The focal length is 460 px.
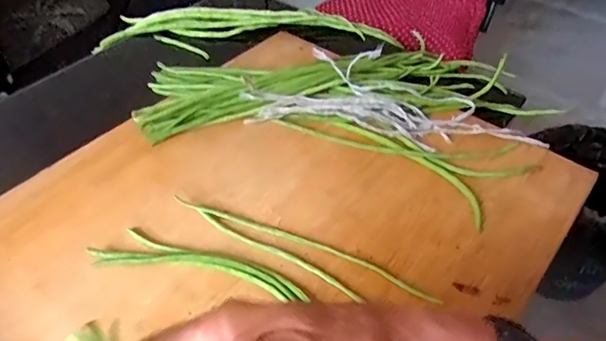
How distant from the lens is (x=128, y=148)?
22.15 inches

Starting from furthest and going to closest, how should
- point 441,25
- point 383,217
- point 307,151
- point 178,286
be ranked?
point 441,25 → point 307,151 → point 383,217 → point 178,286

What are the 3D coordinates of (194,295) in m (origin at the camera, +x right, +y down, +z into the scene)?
(-0.101, 0.117, 0.431)

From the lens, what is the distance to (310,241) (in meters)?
0.46

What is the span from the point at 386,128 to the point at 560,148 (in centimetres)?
53.2

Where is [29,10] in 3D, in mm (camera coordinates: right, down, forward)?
(-598, -349, 1005)

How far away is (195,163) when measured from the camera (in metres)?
0.54

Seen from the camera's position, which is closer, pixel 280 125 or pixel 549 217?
pixel 549 217

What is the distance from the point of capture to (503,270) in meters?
0.44

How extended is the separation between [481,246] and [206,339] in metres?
0.32

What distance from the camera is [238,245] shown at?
0.46m

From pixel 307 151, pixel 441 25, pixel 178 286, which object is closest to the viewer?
pixel 178 286

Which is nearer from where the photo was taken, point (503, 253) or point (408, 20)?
point (503, 253)

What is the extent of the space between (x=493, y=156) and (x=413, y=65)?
8.00 inches

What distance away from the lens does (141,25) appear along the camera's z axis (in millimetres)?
784

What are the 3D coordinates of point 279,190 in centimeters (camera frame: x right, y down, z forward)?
(-2.6, 2.3, 51.5)

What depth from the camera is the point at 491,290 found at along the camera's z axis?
431mm

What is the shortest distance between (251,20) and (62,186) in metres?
0.41

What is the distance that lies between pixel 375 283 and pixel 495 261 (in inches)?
4.79

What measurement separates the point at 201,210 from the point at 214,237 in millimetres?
36

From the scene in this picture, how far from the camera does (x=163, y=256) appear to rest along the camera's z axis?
17.62 inches

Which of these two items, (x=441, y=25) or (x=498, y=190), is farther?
(x=441, y=25)

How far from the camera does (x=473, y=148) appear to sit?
0.55m
